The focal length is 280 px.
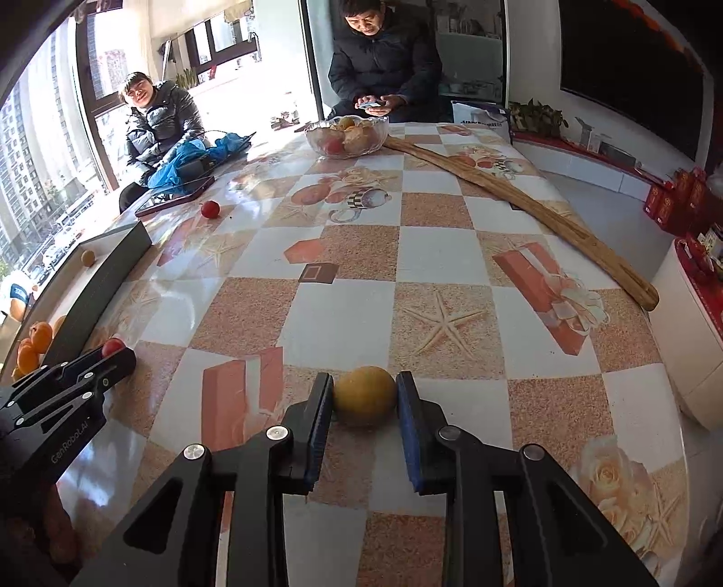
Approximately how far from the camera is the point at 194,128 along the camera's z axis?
98.9cm

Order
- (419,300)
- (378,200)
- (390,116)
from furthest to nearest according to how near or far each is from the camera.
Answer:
(390,116)
(378,200)
(419,300)

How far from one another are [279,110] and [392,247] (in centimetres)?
133.1

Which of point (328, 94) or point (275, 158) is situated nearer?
point (275, 158)

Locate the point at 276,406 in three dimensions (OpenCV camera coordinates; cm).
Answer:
(-4.4, 4.8, 12.7)

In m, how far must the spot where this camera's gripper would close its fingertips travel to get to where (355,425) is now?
0.02

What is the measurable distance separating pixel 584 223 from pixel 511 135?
154.3 cm

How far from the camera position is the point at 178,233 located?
0.27m

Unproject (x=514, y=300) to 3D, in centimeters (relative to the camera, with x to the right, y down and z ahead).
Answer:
(9.3, -0.5, 15.7)

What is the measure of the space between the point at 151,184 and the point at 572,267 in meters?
0.71

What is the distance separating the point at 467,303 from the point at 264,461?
0.14 m

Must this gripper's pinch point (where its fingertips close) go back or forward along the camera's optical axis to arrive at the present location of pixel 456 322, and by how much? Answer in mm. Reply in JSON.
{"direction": "forward", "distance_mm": 22}

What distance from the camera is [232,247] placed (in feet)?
0.74

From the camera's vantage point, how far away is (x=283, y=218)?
24.7 cm

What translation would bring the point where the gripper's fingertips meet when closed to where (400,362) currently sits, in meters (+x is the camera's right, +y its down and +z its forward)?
(0.017, -0.009, 0.009)

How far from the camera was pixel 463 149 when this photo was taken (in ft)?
1.16

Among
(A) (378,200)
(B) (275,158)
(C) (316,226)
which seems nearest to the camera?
(C) (316,226)

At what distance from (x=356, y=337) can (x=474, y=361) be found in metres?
0.06

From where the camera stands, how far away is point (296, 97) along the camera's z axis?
1044mm

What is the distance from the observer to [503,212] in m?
0.23

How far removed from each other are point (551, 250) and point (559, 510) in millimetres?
199

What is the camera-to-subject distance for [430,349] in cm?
14.2

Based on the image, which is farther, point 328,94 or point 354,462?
point 328,94

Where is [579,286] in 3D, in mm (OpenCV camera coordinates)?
(154, -15, 156)

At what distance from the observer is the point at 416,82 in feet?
2.83

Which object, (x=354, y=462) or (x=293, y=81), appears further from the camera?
(x=293, y=81)

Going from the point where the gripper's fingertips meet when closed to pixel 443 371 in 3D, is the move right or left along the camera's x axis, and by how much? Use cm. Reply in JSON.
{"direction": "right", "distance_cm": 3.8}
